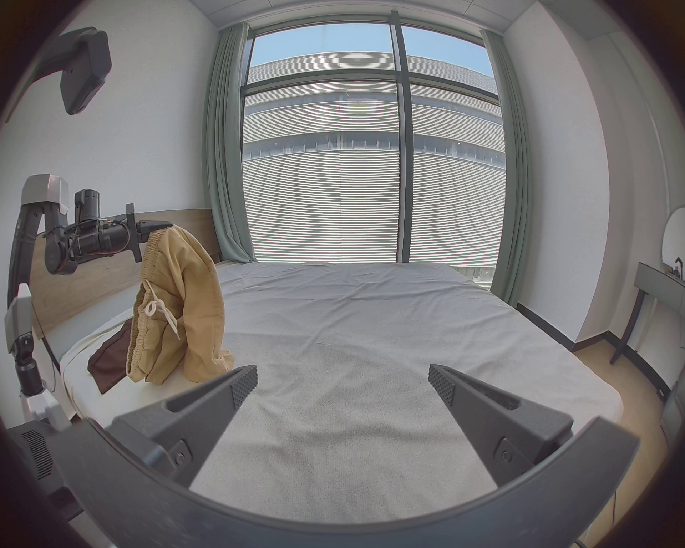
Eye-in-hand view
> Which one is deeper in the image, pixel (296,432) or pixel (359,120)? Format: JSON
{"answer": "pixel (359,120)"}
> camera to pixel (209,232) distance pls
Measure in cm. Format: JSON
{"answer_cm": 134}
> Compute the norm of the vector from pixel (209,232) to pixel (456,137). Measure in cm. Format: JSON
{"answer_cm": 222}
> depth of pixel (463,308)
Measure in cm. Format: JSON
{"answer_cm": 70}
> Let me know the depth of pixel (456,137). Measure in cm. Format: JSON
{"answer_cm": 116}
> Give the depth of pixel (301,170) relative to the camera. Measure in cm. Format: JSON
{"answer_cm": 137}
